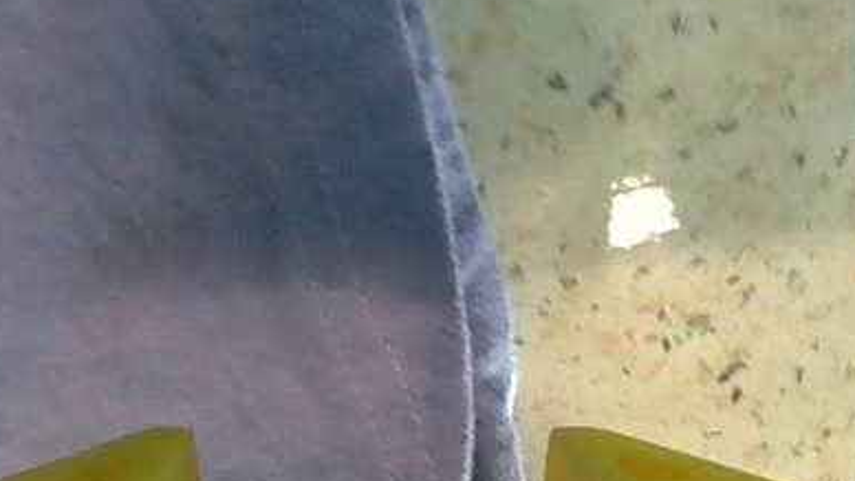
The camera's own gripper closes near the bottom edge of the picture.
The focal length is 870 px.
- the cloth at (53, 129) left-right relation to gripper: Left.
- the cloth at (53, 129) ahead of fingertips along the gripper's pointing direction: 3 cm.
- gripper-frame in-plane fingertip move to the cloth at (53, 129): Left 4 cm, up 3 cm.
